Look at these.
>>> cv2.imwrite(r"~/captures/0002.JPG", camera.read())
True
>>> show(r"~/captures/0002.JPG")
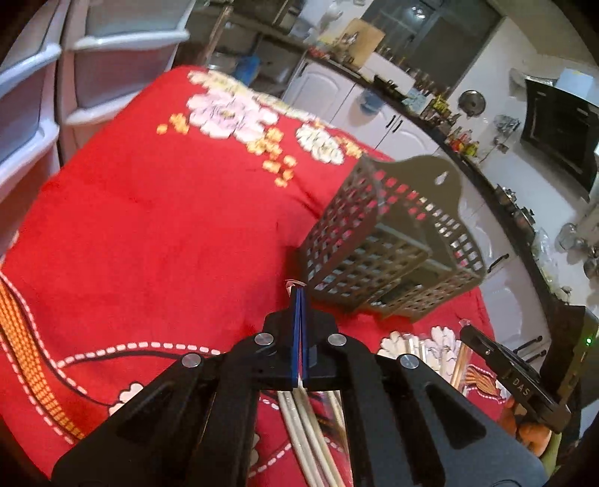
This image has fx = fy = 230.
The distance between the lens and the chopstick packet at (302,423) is 0.133 m.
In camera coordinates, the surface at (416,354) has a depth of 0.227 m.
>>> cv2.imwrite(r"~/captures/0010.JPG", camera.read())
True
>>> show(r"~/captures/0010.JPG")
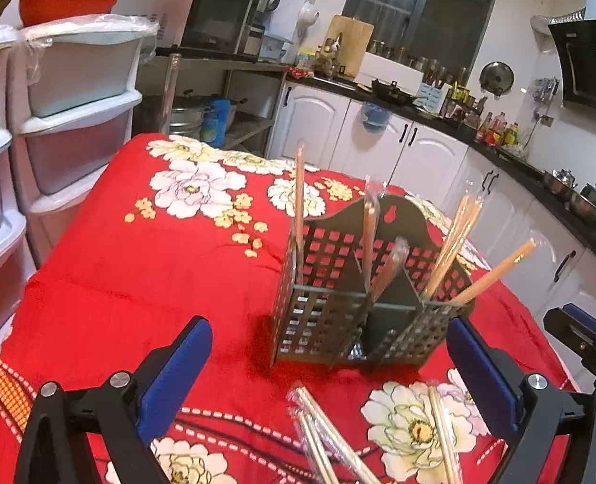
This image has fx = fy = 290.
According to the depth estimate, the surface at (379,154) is 1.738 m from the camera.
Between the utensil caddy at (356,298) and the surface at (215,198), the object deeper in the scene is the surface at (215,198).
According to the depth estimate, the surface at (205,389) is 0.222 m from the camera.
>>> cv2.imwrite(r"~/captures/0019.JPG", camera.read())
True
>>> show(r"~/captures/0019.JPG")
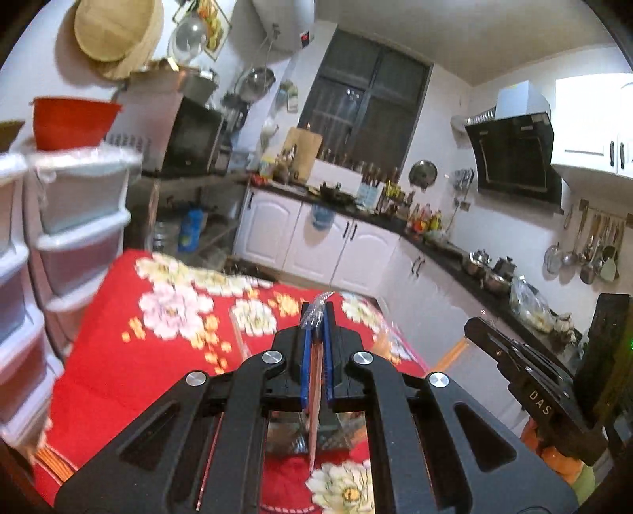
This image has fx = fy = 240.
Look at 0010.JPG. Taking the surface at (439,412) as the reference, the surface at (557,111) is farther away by 1.010 m.
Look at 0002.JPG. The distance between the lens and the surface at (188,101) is 0.308 m.
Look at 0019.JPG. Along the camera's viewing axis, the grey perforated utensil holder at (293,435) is 0.225 m out.
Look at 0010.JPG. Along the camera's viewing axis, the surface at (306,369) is 0.265 m out.
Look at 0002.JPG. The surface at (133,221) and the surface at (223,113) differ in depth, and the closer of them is the surface at (133,221).
